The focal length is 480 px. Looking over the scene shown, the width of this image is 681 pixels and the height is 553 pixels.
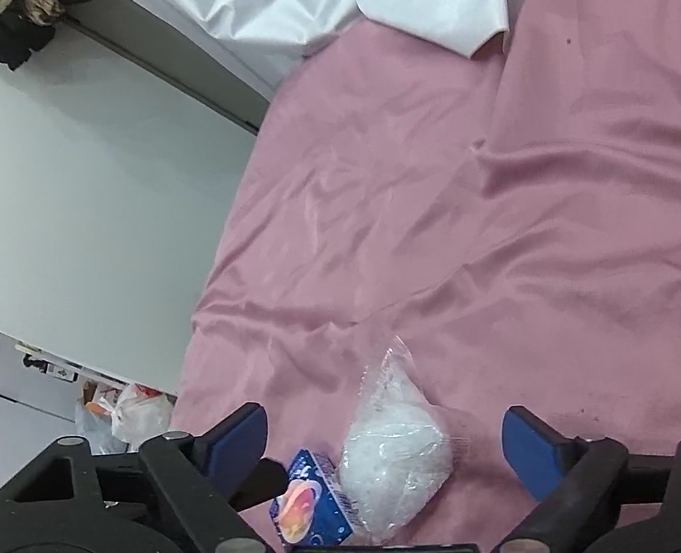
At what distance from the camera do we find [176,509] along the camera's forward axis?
0.065m

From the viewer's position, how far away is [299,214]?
0.407 meters

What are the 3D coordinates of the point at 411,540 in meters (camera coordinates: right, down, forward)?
(0.030, 0.119, 0.194)

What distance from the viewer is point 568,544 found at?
0.053 m

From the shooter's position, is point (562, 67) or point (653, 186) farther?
point (562, 67)

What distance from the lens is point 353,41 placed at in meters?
0.458

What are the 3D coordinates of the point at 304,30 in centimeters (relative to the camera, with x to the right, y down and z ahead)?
(-4.7, -29.3, 52.5)

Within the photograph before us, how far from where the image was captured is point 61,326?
1.204 metres

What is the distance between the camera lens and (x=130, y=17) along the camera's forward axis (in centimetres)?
119.8

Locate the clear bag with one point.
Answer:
(393, 451)

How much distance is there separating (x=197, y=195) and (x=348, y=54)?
1150 mm

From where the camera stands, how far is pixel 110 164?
4.363 ft

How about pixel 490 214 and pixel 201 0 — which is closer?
pixel 490 214

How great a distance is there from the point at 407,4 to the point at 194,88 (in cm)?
129.9

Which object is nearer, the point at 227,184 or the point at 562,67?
the point at 562,67

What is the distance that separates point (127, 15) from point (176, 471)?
1506 mm

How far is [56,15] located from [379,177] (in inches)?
48.29

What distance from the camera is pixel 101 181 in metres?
1.311
